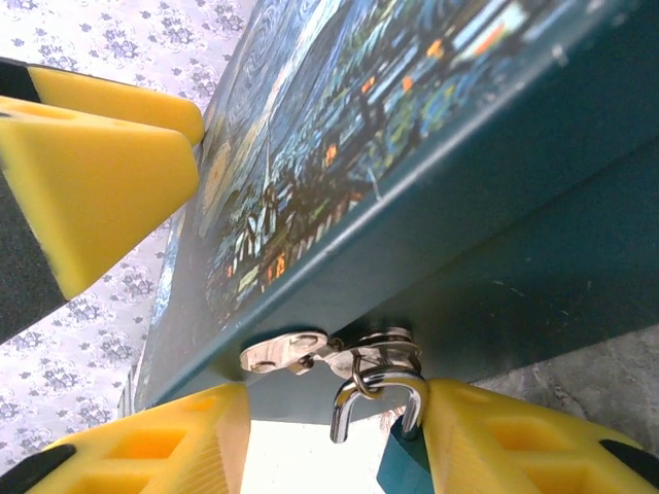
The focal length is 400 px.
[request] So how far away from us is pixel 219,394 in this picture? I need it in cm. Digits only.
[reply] 8.2
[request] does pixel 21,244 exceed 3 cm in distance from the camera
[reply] Yep.
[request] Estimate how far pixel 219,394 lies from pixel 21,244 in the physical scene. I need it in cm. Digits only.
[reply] 4.7
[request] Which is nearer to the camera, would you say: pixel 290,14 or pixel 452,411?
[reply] pixel 452,411
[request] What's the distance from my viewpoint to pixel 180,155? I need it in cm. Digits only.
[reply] 9.4
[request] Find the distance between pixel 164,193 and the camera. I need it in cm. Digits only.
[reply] 9.2
